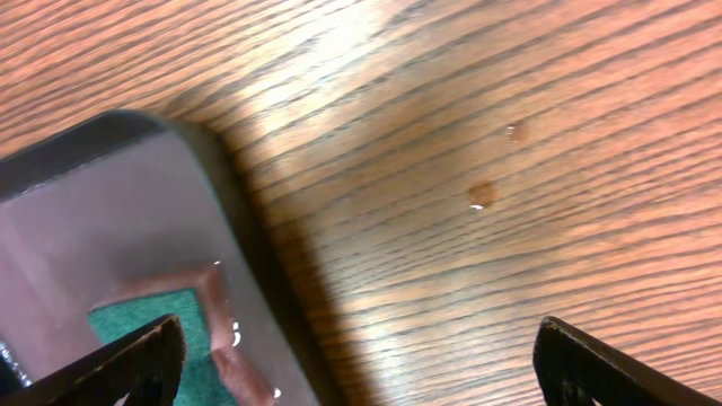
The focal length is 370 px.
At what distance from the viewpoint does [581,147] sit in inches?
6.26

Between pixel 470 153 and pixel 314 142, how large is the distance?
2.77 inches

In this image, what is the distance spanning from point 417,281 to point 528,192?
0.220ft

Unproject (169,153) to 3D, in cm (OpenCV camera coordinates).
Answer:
(-8.6, -2.2, 16.6)

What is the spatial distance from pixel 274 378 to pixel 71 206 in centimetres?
13.6

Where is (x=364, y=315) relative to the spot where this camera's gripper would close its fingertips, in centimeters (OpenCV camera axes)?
(0.4, 2.4, 9.5)

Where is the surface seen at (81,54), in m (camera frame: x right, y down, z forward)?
(-0.122, -0.065, 0.160)

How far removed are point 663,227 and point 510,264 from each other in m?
0.070

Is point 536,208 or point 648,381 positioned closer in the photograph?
point 648,381

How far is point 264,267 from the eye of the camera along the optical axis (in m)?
0.158

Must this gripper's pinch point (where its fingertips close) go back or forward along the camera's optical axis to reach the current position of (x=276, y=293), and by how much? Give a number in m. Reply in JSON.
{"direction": "forward", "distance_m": 0.067}

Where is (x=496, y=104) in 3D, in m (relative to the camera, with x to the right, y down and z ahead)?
(0.060, -0.042, 0.156)

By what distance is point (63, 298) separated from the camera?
0.194 metres

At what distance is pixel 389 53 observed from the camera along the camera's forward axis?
0.501ft

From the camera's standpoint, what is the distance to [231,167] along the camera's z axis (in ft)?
0.549

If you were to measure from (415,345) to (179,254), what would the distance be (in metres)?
0.130

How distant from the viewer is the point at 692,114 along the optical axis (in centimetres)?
15.3

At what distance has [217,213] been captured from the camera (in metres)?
0.175

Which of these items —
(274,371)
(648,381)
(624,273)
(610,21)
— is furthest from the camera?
(274,371)

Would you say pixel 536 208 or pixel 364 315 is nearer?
pixel 536 208

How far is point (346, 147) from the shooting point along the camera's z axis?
0.542 ft

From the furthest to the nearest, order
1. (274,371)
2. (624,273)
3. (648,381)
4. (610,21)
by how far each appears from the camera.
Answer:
(274,371) → (624,273) → (610,21) → (648,381)

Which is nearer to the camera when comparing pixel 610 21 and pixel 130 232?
pixel 610 21

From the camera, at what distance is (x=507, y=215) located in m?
0.170

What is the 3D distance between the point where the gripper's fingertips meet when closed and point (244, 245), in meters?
0.068

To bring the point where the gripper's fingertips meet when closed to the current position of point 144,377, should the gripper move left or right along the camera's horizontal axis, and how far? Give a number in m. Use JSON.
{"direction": "left", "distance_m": 0.046}

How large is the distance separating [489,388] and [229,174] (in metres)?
0.176
